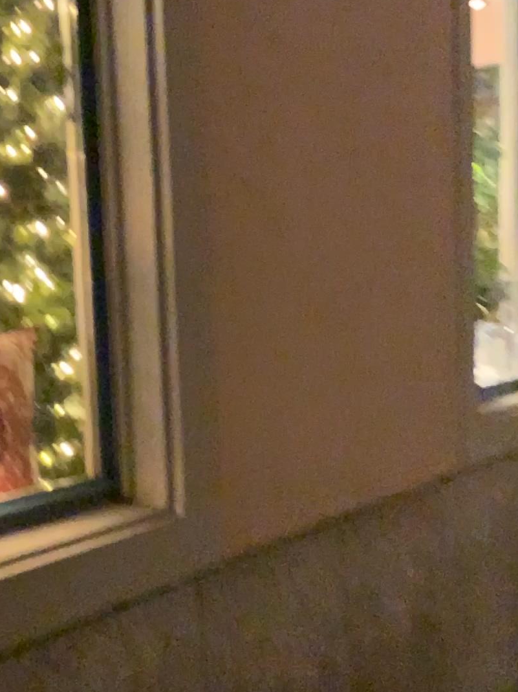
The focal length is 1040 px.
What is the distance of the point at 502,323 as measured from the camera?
429cm

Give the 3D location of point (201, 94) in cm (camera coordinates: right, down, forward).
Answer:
(-12, -54, 225)

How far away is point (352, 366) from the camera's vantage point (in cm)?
279

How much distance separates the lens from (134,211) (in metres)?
2.16

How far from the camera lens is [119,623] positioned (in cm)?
199

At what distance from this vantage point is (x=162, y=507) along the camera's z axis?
2.16 m

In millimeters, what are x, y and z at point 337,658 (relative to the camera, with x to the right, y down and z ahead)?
(203, 806, 2662)

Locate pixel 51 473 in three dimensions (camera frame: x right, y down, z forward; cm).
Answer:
(-45, 28, 222)

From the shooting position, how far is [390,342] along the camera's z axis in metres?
2.98

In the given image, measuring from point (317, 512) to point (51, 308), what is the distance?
881 mm

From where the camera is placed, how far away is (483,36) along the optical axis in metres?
4.09

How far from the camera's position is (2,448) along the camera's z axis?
2058 mm

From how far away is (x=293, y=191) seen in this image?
2564 mm

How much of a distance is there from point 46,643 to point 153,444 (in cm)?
50

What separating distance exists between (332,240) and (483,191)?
1.63m
